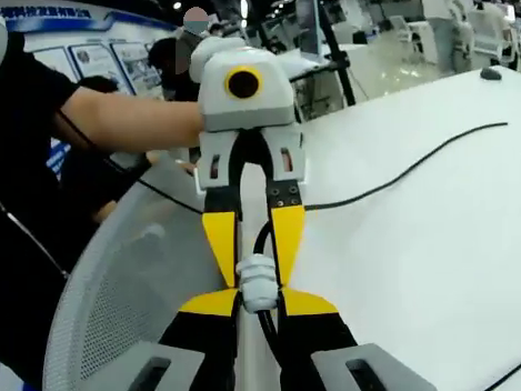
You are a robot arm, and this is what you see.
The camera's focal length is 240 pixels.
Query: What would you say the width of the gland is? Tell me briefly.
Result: About 1.8 cm.
